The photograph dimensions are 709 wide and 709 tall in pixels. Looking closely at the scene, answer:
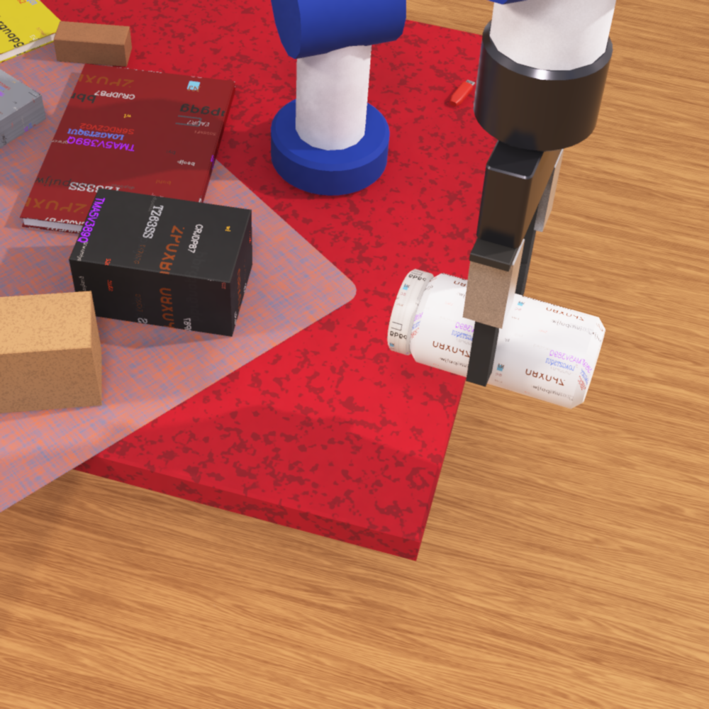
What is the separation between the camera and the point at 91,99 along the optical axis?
1037 mm

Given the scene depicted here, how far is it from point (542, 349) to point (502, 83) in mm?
194

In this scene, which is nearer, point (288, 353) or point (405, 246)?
point (288, 353)

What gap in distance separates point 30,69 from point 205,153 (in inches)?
8.07

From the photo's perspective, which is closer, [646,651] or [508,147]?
[508,147]

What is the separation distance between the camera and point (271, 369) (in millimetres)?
874

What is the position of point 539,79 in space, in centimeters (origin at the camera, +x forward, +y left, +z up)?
(57.7, -9.0, 13.4)

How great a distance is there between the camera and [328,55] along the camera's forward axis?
2.968ft

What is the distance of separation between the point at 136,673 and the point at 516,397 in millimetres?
639

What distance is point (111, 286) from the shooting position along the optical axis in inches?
34.08

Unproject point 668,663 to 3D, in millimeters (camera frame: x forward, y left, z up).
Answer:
(1421, -376, -371)

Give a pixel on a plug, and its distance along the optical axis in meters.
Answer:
(461, 93), 1.076 meters

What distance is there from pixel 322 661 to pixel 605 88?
1202 millimetres

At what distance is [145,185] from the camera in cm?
97.3

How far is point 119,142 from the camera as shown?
100.4 cm

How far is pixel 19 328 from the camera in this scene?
0.799 m

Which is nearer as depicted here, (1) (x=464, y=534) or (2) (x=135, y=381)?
(2) (x=135, y=381)

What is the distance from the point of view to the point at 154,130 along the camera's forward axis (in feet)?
3.335
